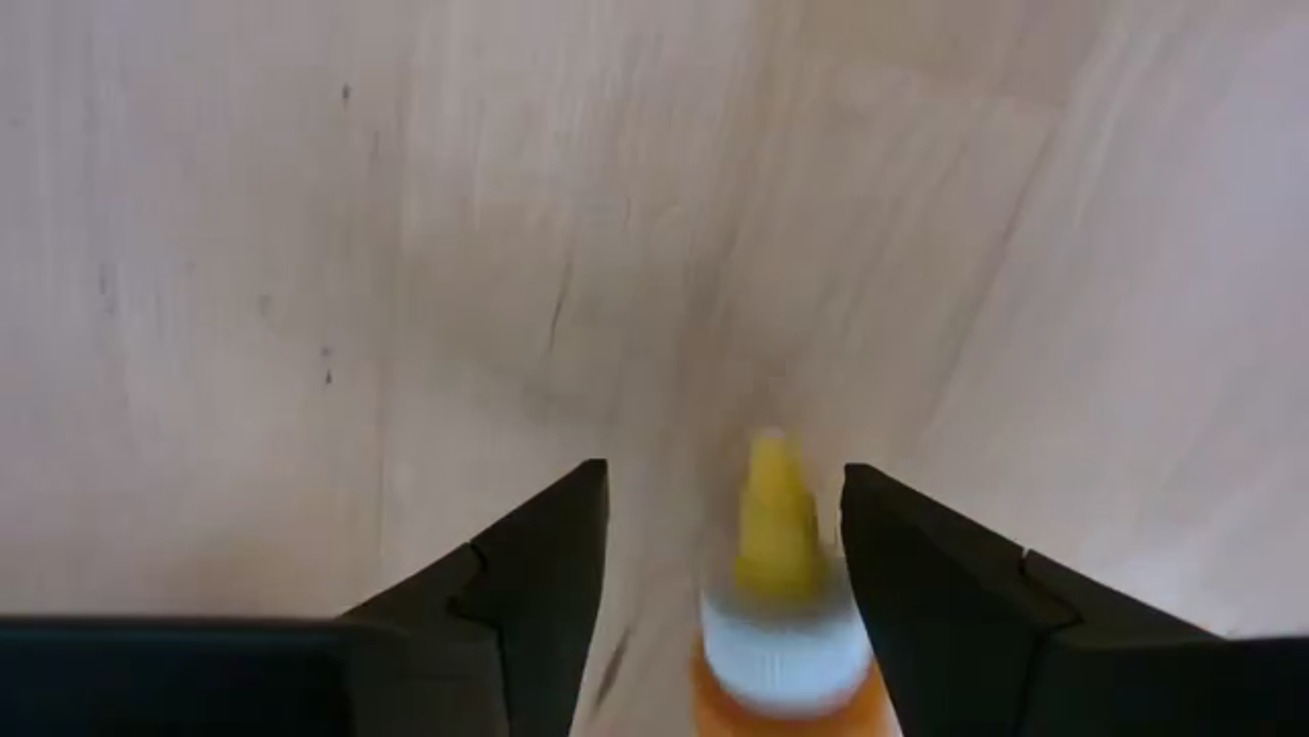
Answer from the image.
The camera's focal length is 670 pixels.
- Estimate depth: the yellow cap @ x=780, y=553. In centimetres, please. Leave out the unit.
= 11.2
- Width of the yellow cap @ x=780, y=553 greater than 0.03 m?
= no
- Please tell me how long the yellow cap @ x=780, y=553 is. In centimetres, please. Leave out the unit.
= 2.8
